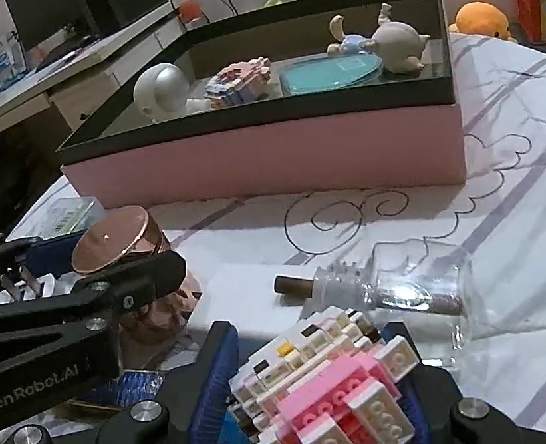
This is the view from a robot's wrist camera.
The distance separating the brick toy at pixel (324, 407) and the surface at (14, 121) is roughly 159.0 cm.
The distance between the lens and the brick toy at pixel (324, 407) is 7.6 cm.
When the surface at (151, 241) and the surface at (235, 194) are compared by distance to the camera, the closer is the surface at (151, 241).
